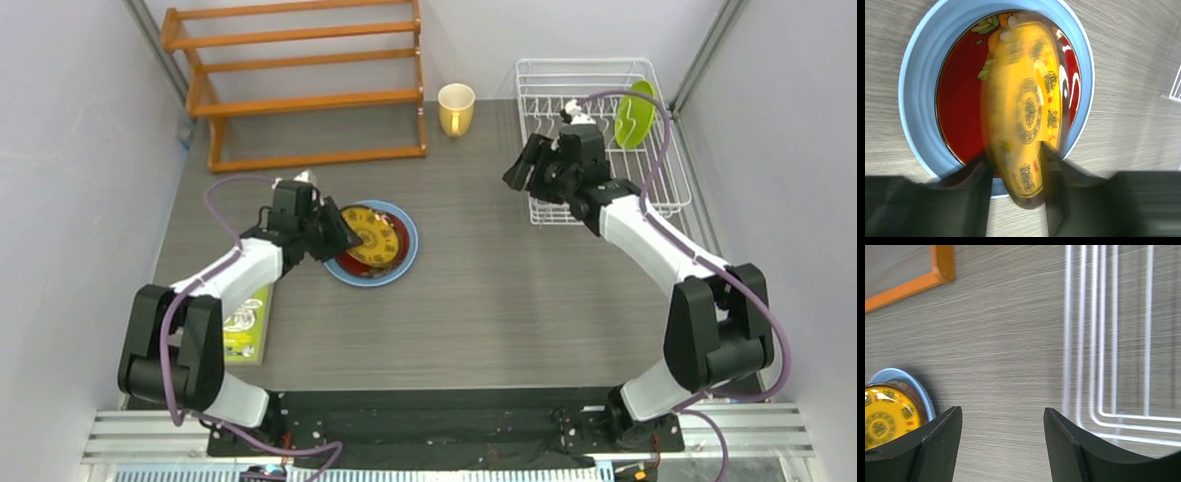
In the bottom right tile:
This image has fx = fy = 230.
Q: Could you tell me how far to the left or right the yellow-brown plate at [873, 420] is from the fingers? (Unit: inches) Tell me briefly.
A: Maybe 8.3 inches left.
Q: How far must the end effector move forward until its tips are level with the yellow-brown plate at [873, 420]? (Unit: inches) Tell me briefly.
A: It's 4.3 inches.
